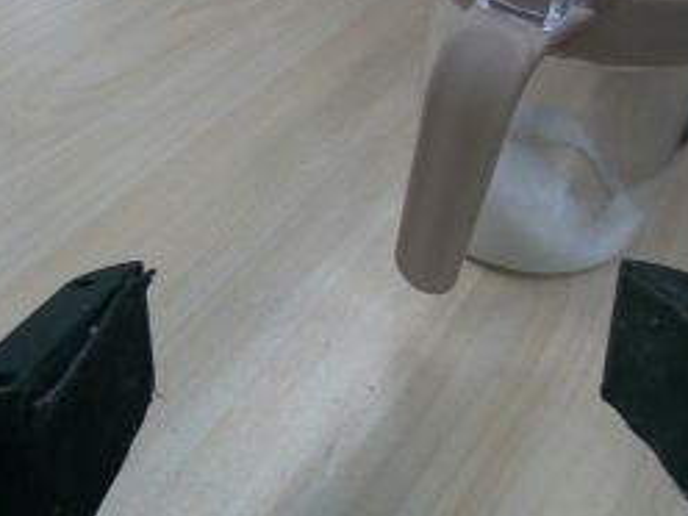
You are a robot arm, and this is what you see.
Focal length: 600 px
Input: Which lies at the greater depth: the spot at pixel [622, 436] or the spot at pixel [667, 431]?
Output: spot at pixel [622, 436]
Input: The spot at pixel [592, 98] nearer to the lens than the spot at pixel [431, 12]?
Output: yes
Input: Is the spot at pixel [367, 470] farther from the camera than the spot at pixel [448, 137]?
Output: yes
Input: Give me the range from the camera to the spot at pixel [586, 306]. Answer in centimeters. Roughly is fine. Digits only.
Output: 18
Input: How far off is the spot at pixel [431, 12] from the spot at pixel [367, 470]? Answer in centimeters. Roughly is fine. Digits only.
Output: 22
